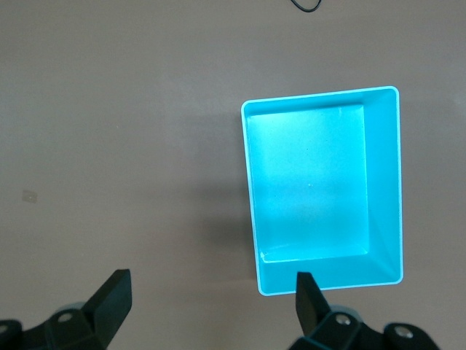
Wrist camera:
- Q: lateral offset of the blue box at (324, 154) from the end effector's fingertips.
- Right 18.4 centimeters.
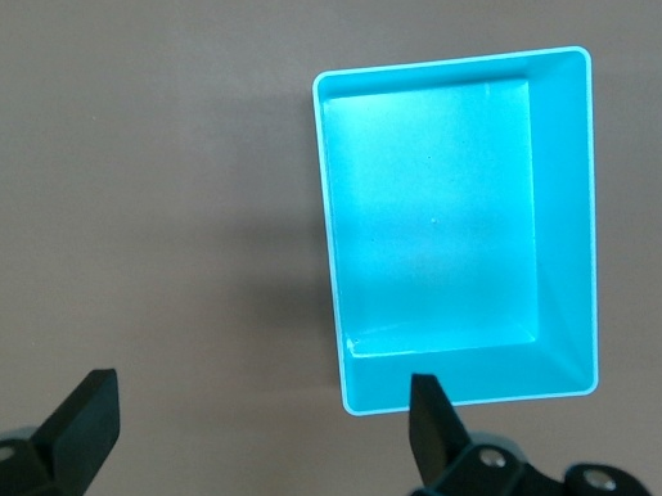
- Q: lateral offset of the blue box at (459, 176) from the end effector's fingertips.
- Right 18.4 centimeters.
